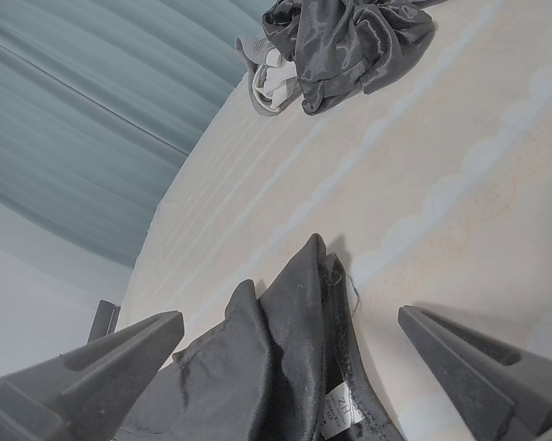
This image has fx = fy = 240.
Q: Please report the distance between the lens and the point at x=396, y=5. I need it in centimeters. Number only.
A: 14.6
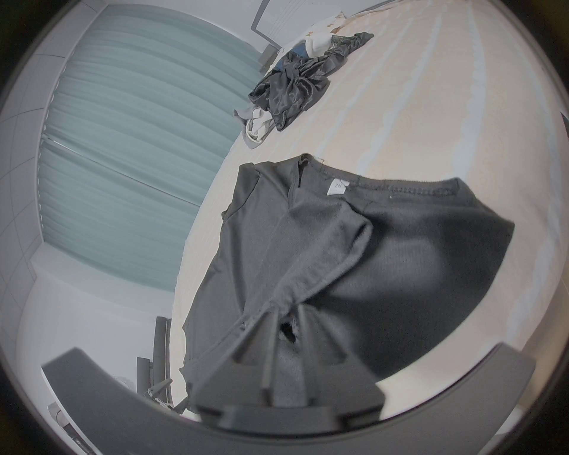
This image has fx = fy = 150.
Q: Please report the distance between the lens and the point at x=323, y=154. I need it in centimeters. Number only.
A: 16.1
